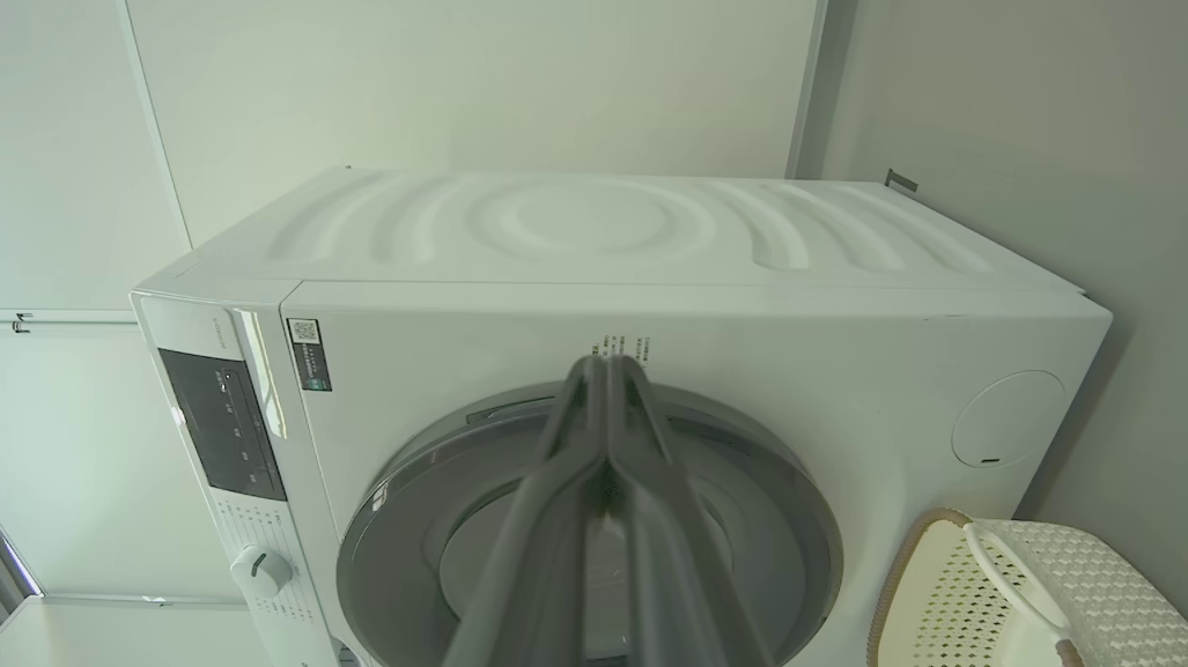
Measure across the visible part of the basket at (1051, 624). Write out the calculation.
Real size: about 25.2 cm
Endpoints: (873, 624), (1187, 624)
Size in the image = 1187 - 873 = 314 px
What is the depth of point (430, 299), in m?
0.408
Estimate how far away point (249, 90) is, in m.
0.982
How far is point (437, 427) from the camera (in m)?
0.447
